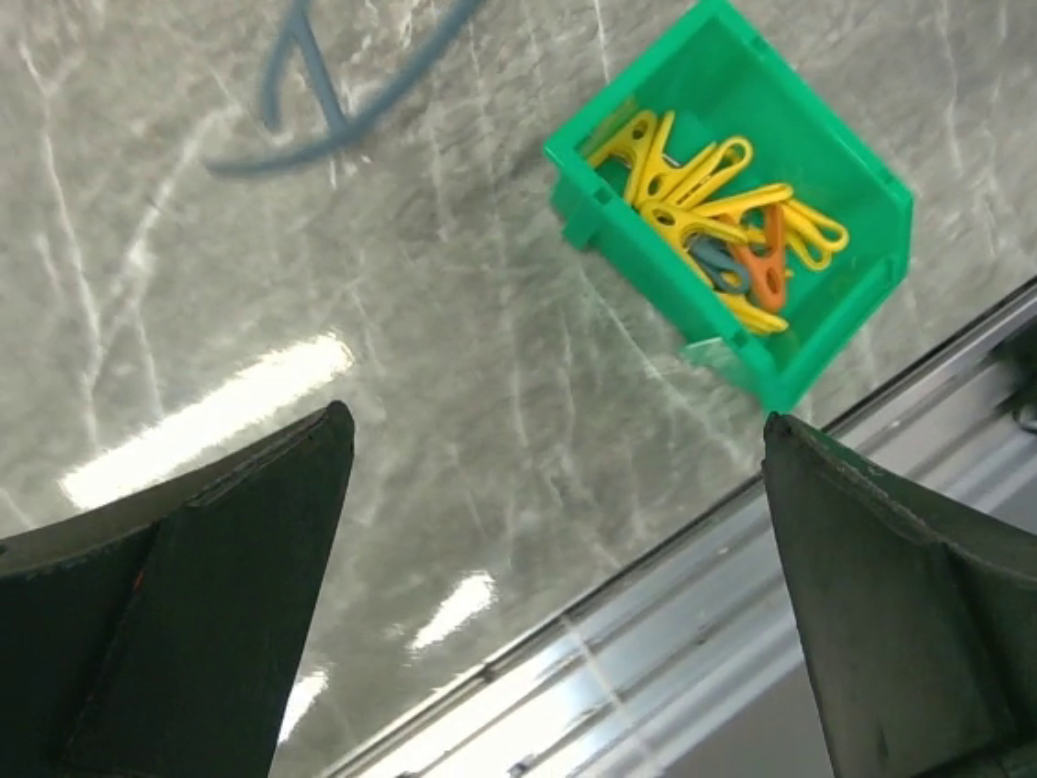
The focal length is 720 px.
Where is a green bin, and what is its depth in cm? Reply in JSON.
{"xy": [735, 210], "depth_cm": 38.9}
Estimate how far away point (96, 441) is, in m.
0.339
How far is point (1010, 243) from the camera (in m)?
0.453
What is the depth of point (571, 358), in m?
0.388
